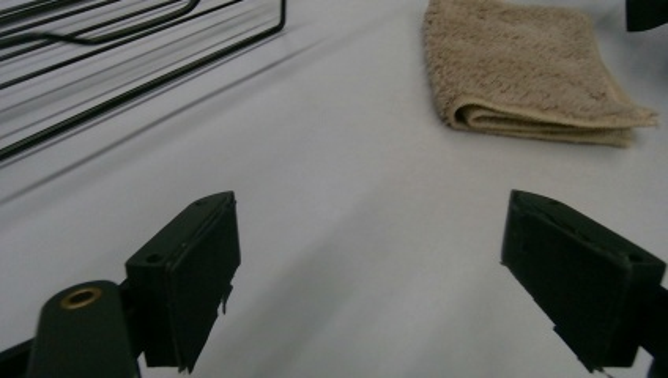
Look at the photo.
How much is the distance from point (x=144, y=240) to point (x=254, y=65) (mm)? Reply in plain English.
~128 millimeters
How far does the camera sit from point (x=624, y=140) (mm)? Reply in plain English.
Maybe 213 millimeters.
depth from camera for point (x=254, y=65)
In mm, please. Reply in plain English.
The depth is 220 millimeters.
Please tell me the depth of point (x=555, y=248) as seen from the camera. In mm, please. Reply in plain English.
Maybe 77 millimeters.
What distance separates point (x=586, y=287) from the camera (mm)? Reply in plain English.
The camera is 70 millimeters from point (x=586, y=287).
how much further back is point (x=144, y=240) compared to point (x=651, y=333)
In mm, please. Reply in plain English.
by 87 millimeters
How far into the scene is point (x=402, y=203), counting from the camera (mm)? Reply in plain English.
It's roughly 174 millimeters from the lens.
